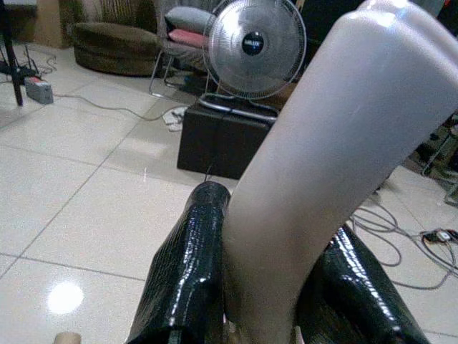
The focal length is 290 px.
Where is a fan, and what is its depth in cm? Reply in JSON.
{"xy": [255, 37], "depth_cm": 114.3}
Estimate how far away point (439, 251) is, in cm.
117.1
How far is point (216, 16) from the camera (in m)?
1.155
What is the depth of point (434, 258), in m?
1.129
